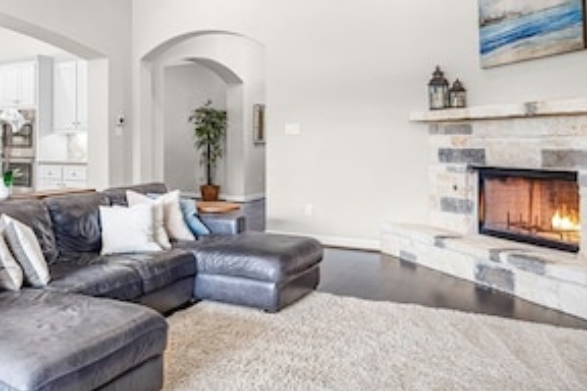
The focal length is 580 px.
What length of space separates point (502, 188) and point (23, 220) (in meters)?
4.02

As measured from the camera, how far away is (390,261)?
5902mm

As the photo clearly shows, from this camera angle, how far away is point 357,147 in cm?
644

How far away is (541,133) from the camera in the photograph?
5.02 meters

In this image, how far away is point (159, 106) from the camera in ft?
25.2

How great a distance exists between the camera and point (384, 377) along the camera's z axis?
3.21 metres

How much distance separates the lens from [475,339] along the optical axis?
3873 mm

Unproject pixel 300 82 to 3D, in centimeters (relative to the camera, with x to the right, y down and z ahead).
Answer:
(5, -127, 660)

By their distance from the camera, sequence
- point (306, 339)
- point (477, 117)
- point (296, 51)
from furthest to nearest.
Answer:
point (296, 51) > point (477, 117) > point (306, 339)

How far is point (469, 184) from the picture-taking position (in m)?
5.72

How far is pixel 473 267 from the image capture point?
522cm

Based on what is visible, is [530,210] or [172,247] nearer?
[172,247]

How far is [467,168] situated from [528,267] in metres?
1.20

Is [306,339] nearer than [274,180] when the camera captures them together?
Yes

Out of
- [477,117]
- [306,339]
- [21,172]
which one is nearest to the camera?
[306,339]

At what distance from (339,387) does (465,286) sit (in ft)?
7.76

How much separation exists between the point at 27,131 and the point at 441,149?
5666 millimetres

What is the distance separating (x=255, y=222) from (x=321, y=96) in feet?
8.13

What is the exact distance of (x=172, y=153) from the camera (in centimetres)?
1103

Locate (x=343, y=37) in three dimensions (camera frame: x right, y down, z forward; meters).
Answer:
(0.50, -1.70, 6.36)

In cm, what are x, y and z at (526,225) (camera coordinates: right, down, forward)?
(183, 19, 545)

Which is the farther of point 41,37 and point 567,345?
point 41,37

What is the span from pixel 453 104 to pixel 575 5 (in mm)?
1329
